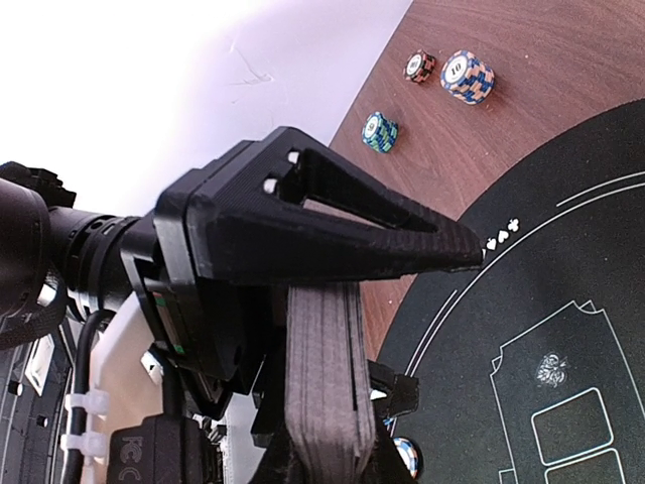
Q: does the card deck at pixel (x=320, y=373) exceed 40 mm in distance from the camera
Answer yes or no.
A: Yes.
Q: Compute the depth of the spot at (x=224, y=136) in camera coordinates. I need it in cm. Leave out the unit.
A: 58.3
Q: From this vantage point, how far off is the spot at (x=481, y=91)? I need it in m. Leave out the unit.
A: 0.251
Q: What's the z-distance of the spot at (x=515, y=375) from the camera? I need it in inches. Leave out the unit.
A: 7.0
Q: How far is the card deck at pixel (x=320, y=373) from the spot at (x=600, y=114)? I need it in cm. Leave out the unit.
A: 21.8
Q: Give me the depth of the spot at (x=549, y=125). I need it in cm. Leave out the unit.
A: 19.3
